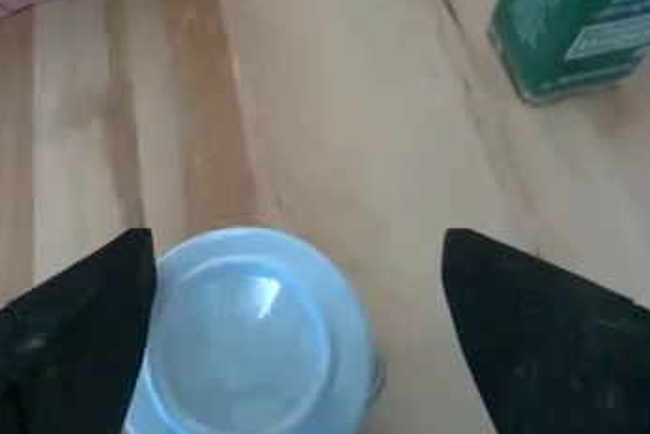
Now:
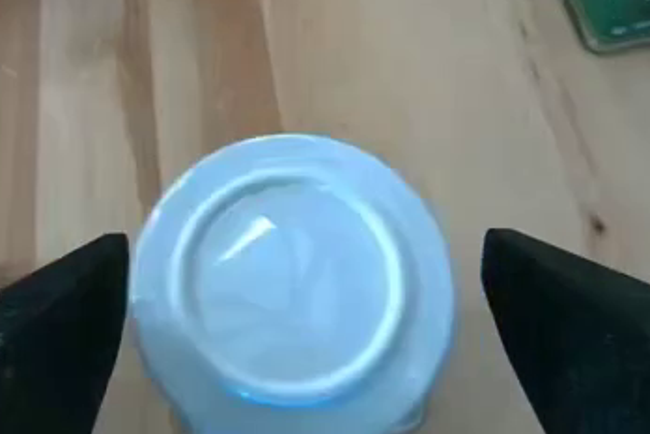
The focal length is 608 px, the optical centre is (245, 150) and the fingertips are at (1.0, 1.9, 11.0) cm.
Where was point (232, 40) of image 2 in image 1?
[207, 101]
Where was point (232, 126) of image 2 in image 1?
[210, 181]
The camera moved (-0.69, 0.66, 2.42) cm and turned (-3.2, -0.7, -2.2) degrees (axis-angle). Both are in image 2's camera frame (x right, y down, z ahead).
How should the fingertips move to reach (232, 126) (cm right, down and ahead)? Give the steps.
Match in image 1: (210, 181)
Lens distortion: small
With the camera's turn undone = (210, 181) rotated by (3.2, 0.7, 2.2) degrees = (217, 146)
Disparity in y = 146 − 126 = 20 px
Pixels from centre = 146 − 150 = -4 px
Depth = (focal length × move down − pixels from centre × move ahead) ÷ disparity = (608 × 0.66 − (-4) × 2.42) ÷ 20 = (401.28 − (-9.68)) ÷ 20 = 410.96 ÷ 20 = 20.5 cm
Right of the camera = (x − centre x) × depth ÷ focal length = (232 − 245) × 20.5 ÷ 608 = -0.4 cm
Down from the camera = (y − centre y) × depth ÷ focal length = (126 − 150) × 20.5 ÷ 608 = -0.8 cm
Offset = (right, down, depth) − fingertips = (-0.4, -0.8, 20.5) − (1.0, 1.9, 11.0) = (-1.4, -2.7, 9.5) cm
Between the fingers? no
